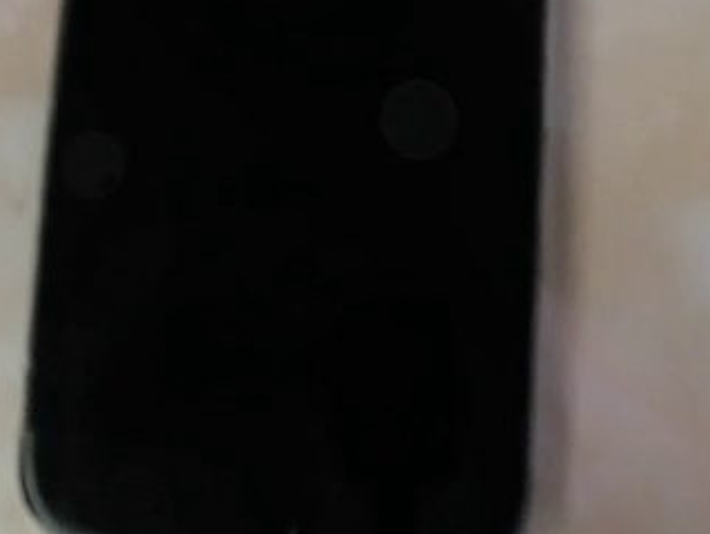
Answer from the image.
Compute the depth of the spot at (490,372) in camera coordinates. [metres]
The camera is 0.153 m from the spot at (490,372).
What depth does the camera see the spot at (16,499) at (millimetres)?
Somewhere near 159 mm.
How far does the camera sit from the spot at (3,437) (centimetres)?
15.9 cm from the camera.
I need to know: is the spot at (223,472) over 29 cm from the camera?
No
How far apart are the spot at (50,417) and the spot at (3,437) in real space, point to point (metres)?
That's roughly 0.010 m.
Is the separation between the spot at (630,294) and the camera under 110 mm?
No
